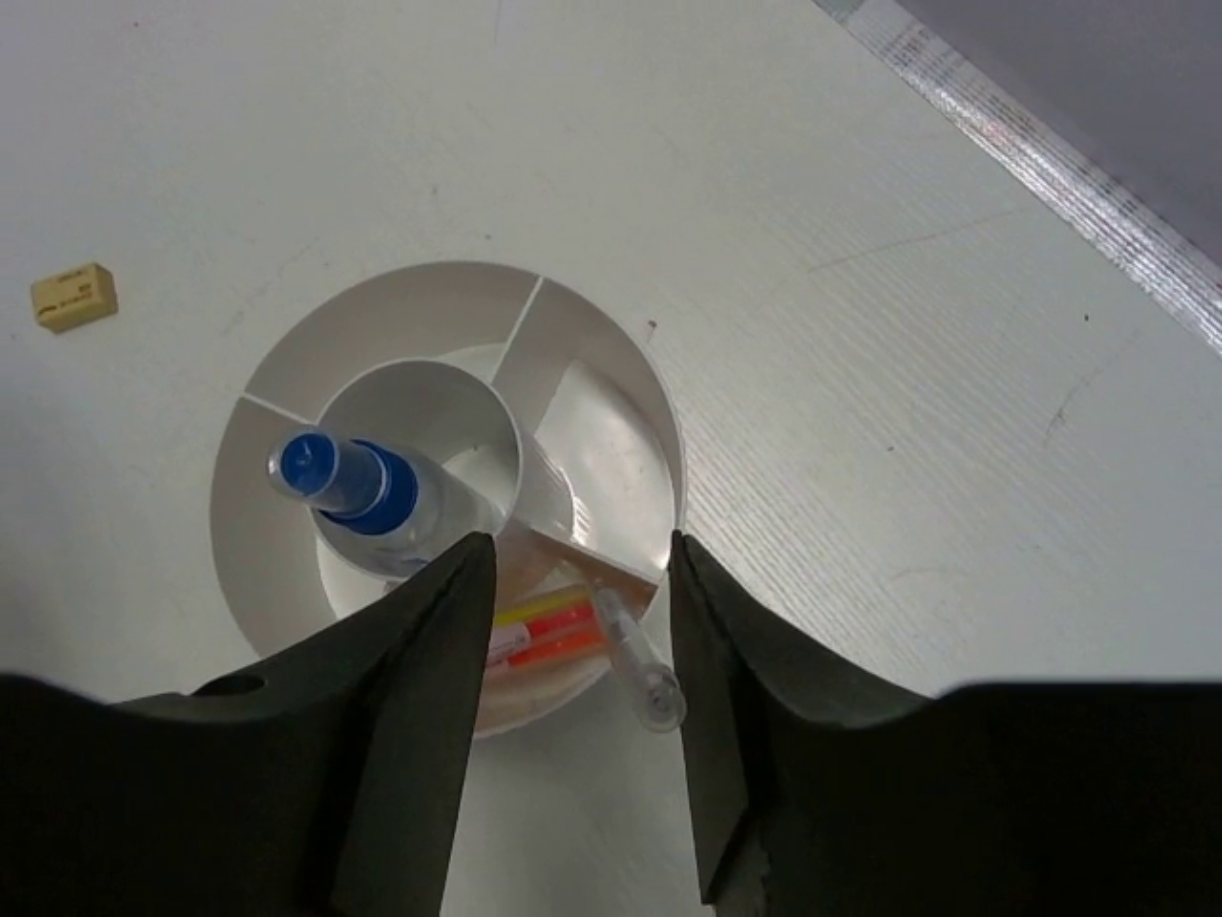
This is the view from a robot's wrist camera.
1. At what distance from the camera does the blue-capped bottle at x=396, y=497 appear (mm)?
186 mm
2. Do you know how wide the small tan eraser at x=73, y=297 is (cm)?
2.4 cm
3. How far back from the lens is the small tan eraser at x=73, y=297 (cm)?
34.6 cm
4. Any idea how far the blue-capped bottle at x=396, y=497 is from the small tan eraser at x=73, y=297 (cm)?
26.9 cm
